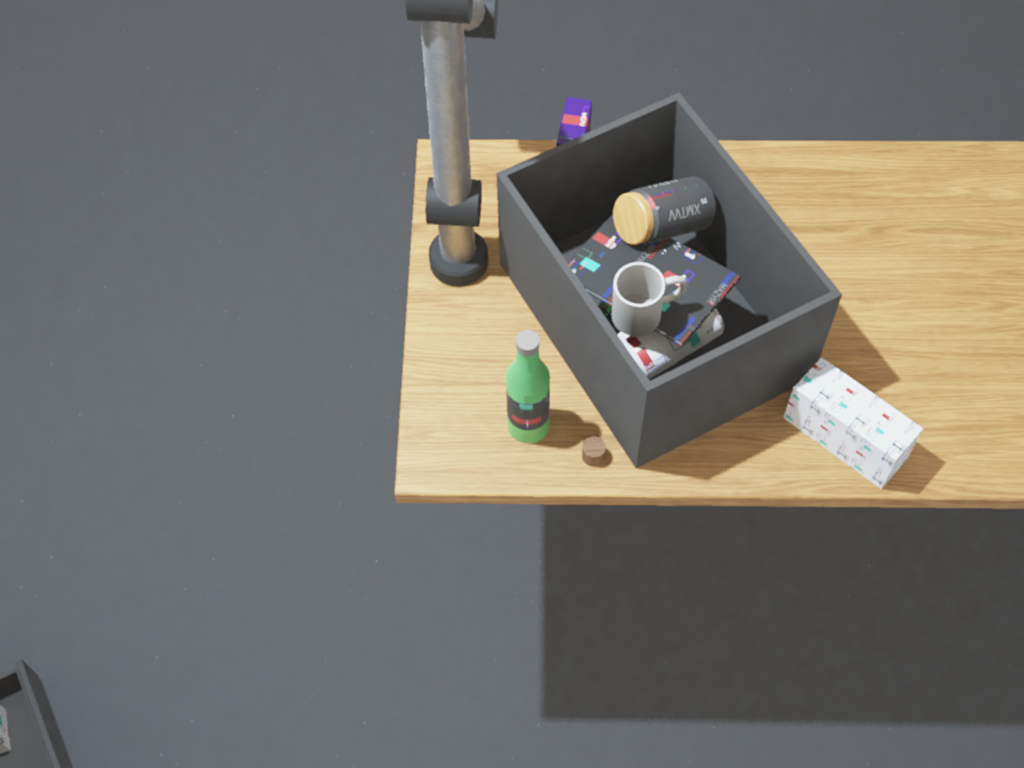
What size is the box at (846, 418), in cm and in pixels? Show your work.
True size ≈ 17.5 cm
Opposite edges: (798, 383), (904, 460)
Size in the image = √((904 − 798)² + (460 − 383)²) = 131 px
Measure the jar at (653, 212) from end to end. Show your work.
True size ≈ 14.9 cm
Opposite edges: (614, 222), (714, 199)
Size in the image = √((714 − 614)² + (222 − 199)²) = 103 px
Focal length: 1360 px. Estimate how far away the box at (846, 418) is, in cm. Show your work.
Depth = focal length × true size ÷ size in the image = 1360 × 17.5 ÷ 131 = 181.7 cm
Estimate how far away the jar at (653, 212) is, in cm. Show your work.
Depth = focal length × true size ÷ size in the image = 1360 × 14.9 ÷ 103 = 196.7 cm
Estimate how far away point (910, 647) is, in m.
2.63
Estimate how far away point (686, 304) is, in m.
1.87
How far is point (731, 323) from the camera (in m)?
2.02
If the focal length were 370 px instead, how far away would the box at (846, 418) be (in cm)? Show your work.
Depth = focal length × true size ÷ size in the image = 370 × 17.5 ÷ 131 = 49.4 cm
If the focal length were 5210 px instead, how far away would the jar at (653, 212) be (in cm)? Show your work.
Depth = focal length × true size ÷ size in the image = 5210 × 14.9 ÷ 103 = 753.7 cm
